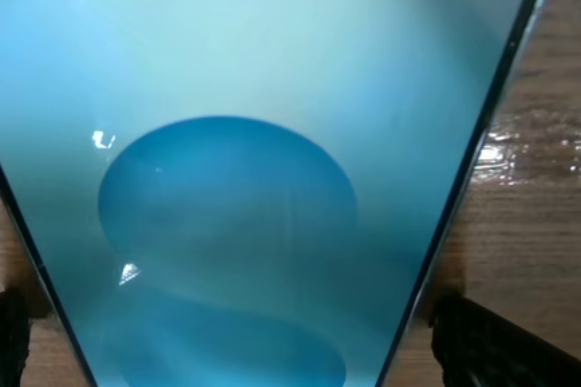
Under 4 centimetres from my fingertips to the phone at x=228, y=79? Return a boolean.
False
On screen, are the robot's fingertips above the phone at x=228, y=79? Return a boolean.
False
